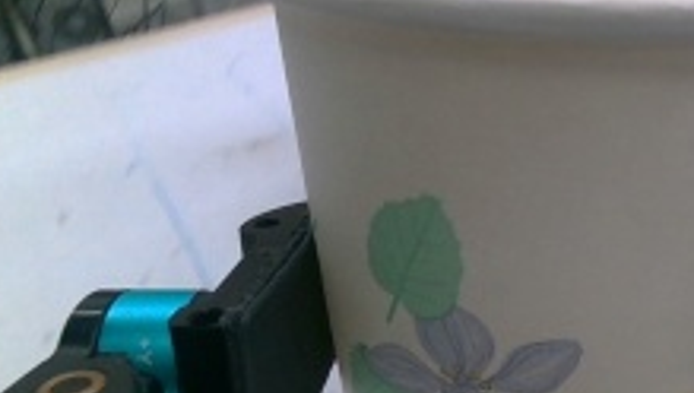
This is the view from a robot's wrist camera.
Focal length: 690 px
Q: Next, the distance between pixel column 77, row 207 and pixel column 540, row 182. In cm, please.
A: 23.2 cm.
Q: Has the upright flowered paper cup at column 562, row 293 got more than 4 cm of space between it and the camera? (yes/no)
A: Yes.
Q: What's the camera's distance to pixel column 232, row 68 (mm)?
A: 347 mm.
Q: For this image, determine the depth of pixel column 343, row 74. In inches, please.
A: 2.7 in.
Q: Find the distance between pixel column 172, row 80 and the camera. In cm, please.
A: 34.1 cm.
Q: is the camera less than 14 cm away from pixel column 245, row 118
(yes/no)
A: No.
